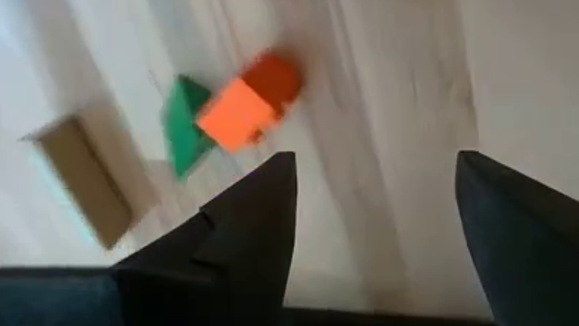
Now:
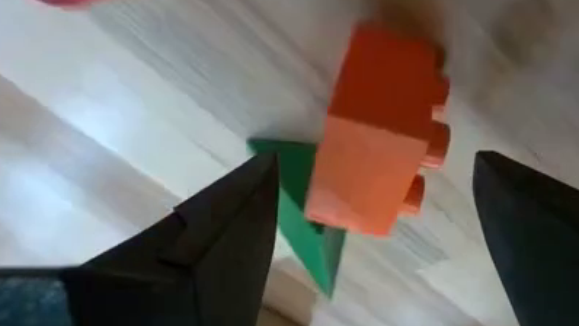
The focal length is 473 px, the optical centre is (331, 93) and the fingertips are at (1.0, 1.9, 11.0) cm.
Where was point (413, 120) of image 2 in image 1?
[275, 100]
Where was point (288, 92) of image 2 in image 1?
[217, 57]
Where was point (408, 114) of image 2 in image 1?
[271, 95]
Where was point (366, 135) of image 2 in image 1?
[251, 95]
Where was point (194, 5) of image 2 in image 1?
out of view
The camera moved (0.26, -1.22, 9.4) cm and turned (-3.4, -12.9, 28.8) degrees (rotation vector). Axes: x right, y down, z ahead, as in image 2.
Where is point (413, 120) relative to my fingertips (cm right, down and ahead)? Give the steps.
Same point in image 1: (275, 100)
Lens distortion: small
Corrected for the turn = (275, 100) rotated by (3.4, 12.9, -28.8) degrees = (381, 73)
Parallax in y = 73 − 120 = -47 px
Pixels from centre = 73 − 93 = -20 px
Depth = (focal length × move down − pixels from centre × move ahead) / parallax = (473 × (-1.22) − (-20) × 9.4) / (-47) = (-577.06 − (-188)) / (-47) = -389.06 / (-47) = 8.3 cm
Right of the camera = (x − centre x) × depth / focal length = (413 − 331) × 8.3 / 473 = 1.4 cm
Down from the camera = (y − centre y) × depth / focal length = (120 − 93) × 8.3 / 473 = 0.5 cm
From the fingertips = (right, down, depth) − fingertips = (1.4, 0.5, 8.3) − (1.0, 1.9, 11.0) = (0.4, -1.4, -2.7) cm
Would the fingertips close on that exact spot? no
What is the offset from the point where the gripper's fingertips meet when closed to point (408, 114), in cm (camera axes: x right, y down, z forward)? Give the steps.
Same point in image 1: (271, 95)
Lens distortion: small
Corrected for the turn = (271, 95) rotated by (3.4, 12.9, -28.8) degrees = (375, 70)
Parallax in y = 70 − 114 = -44 px
Pixels from centre = 70 − 93 = -23 px
Depth = (focal length × move down − pixels from centre × move ahead) / parallax = (473 × (-1.22) − (-23) × 9.4) / (-44) = (-577.06 − (-216.2)) / (-44) = -360.86 / (-44) = 8.2 cm
Right of the camera = (x − centre x) × depth / focal length = (408 − 331) × 8.2 / 473 = 1.3 cm
Down from the camera = (y − centre y) × depth / focal length = (114 − 93) × 8.2 / 473 = 0.4 cm
From the fingertips = (right, down, depth) − fingertips = (1.3, 0.4, 8.2) − (1.0, 1.9, 11.0) = (0.3, -1.5, -2.8) cm
Would the fingertips close on that exact spot? no
